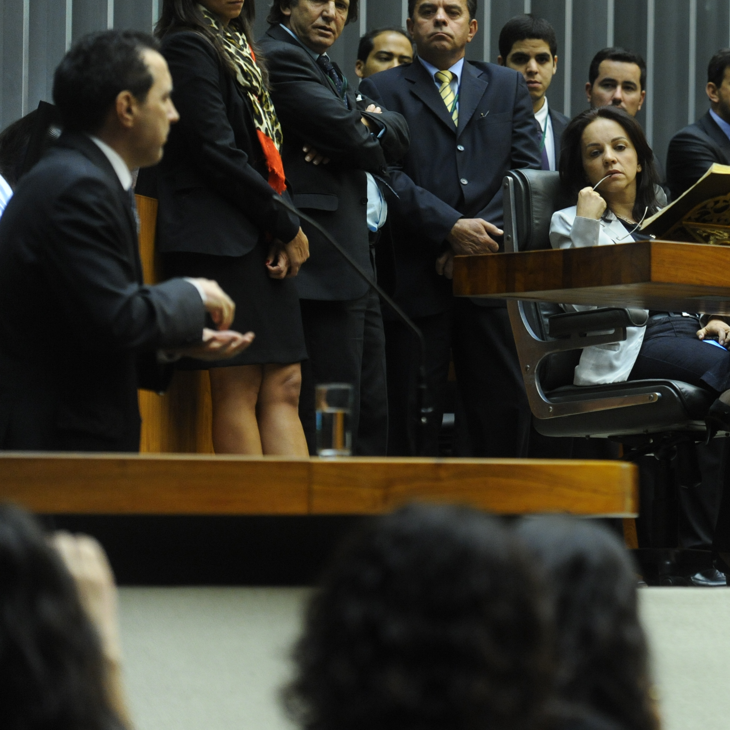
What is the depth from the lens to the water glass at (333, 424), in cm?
880.0
